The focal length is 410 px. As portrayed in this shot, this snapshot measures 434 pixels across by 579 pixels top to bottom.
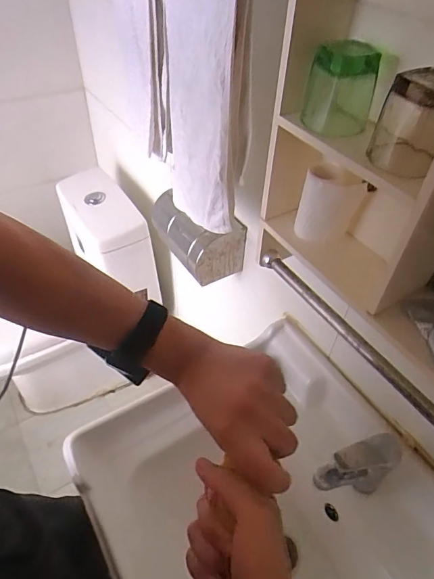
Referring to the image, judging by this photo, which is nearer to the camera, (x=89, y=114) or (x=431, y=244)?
(x=431, y=244)

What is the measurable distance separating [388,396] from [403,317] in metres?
0.259

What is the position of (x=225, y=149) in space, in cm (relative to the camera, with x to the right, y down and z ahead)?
(1.2, -19.3, 56.8)

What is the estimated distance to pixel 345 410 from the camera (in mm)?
716

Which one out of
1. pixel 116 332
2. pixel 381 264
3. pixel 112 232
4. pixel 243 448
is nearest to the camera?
pixel 243 448

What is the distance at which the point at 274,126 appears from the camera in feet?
1.607

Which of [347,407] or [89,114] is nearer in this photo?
[347,407]

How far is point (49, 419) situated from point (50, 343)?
1.464 ft

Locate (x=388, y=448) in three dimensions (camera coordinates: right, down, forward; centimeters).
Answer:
(23.7, 22.0, 56.9)

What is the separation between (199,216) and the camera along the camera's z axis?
69.7 cm

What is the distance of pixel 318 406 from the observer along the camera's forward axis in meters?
0.748

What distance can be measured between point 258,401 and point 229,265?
0.543m

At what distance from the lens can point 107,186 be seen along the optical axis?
1.225 m

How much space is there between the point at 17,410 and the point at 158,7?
1.386 m

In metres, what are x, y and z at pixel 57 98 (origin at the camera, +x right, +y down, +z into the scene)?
(-0.525, -0.627, 1.349)

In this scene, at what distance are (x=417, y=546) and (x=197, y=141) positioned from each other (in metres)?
0.695

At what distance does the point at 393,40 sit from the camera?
0.449m

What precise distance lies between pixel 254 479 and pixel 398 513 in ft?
1.473

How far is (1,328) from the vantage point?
119.0 cm

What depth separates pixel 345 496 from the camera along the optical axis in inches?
26.95

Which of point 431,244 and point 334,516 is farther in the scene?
point 334,516

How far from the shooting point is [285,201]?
57.4 cm

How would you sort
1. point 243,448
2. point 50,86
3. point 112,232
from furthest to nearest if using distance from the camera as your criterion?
point 50,86
point 112,232
point 243,448
